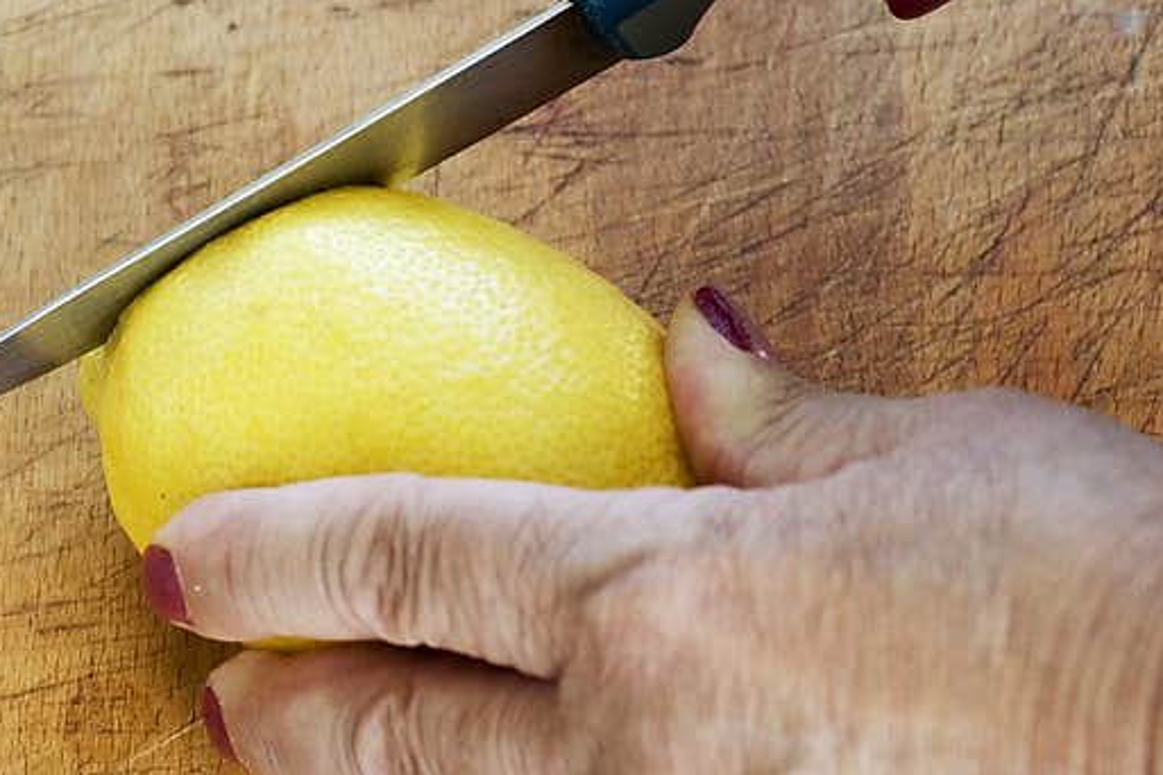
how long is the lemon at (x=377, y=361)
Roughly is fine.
8 cm
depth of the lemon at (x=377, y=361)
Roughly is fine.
41 cm
